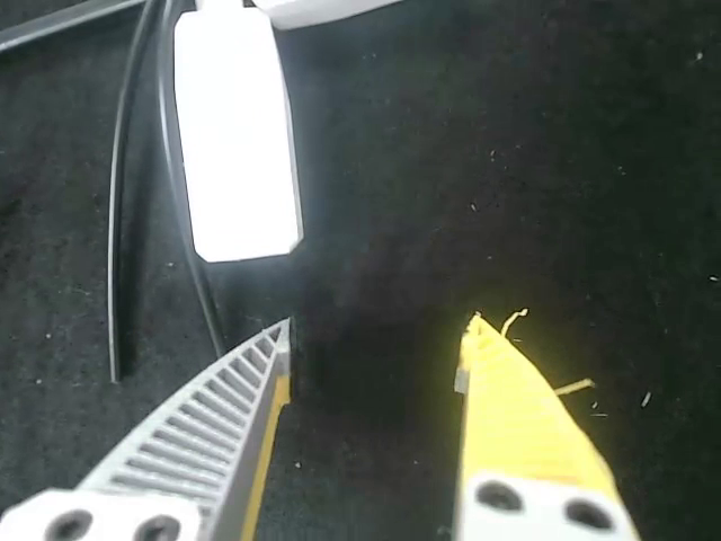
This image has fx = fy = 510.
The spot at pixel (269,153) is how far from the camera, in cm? The spot at pixel (269,153) appears at a camera distance of 10.3 cm.
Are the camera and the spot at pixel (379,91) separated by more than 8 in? nope
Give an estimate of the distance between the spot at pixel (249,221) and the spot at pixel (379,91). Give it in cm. The vector from the spot at pixel (249,221) to the spot at pixel (379,91) has a length of 5.2 cm.
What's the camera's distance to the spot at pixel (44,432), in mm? The spot at pixel (44,432) lies at roughly 137 mm from the camera.
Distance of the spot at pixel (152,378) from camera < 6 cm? nope
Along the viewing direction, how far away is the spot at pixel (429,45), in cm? The spot at pixel (429,45) has a depth from the camera of 12.9 cm.
